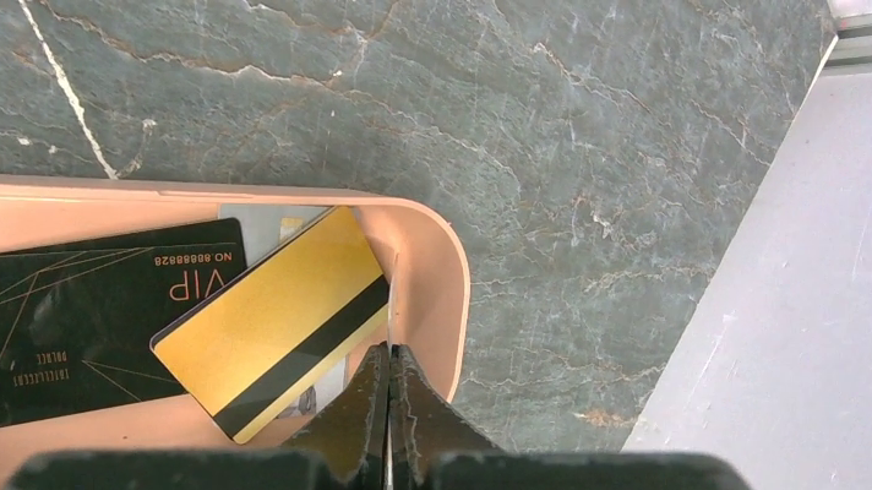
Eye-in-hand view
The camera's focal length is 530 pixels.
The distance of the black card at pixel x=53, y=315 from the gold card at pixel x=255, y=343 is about 6.4 centimetres.
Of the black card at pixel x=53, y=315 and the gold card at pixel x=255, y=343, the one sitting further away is the gold card.
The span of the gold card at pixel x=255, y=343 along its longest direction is 8.5 centimetres.
